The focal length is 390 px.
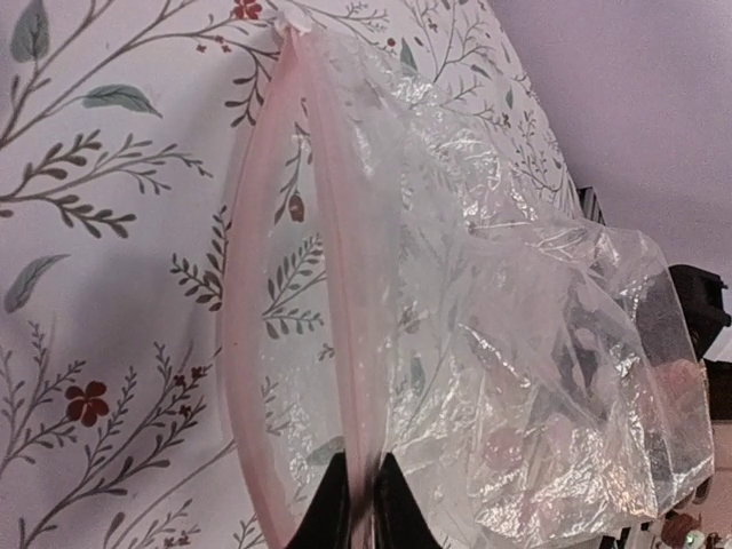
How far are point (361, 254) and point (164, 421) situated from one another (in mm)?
103

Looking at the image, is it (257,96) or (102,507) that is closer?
(102,507)

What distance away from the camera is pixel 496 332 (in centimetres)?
22.7

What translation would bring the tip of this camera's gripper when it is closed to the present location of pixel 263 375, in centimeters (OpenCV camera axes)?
(-3.5, -1.4, 3.8)

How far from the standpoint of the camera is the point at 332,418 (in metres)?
0.149

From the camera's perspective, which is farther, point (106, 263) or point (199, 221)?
point (199, 221)

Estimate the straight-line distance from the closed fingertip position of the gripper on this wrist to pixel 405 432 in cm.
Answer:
8.7

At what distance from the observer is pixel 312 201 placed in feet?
0.504

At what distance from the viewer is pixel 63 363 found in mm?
87

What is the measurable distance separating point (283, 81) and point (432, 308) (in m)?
0.130

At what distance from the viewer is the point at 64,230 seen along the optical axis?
3.57 inches

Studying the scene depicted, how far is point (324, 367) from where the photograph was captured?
0.491 feet

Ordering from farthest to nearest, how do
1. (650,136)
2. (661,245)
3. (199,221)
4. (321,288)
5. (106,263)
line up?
(661,245) > (650,136) > (321,288) > (199,221) > (106,263)

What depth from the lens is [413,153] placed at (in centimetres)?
19.9

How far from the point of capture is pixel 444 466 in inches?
7.38

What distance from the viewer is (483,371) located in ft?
0.702

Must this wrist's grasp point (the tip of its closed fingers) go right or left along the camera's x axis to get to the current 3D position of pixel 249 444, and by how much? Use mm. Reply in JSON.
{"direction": "left", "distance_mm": 40}

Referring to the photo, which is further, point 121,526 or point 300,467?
point 300,467

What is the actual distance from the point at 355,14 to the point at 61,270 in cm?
18.8

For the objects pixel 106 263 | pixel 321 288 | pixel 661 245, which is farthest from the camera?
pixel 661 245

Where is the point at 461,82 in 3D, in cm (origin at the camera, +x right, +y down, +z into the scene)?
(7.1, -13.3, 25.1)

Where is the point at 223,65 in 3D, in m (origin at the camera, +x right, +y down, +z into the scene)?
(-0.054, -0.079, 0.130)

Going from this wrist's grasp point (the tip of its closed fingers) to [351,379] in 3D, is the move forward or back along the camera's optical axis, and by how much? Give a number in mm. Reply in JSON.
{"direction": "forward", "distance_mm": 60}

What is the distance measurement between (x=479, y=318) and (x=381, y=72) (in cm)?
14.9

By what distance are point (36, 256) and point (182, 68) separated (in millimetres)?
82

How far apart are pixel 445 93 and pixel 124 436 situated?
0.249 meters

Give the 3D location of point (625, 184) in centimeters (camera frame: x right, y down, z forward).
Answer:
(36.4, -11.8, 44.9)
